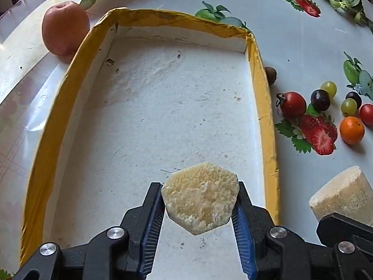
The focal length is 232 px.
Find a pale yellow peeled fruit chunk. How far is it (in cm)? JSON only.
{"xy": [199, 201], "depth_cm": 9.9}
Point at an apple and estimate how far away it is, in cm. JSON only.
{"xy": [65, 32], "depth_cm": 23.4}
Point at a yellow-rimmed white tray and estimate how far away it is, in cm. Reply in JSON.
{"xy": [264, 93], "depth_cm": 21.9}
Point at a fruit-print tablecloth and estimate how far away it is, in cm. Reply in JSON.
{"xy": [302, 44], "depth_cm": 32.0}
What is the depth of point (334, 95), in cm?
27.5
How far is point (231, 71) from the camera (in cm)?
27.5
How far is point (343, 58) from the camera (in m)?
0.325
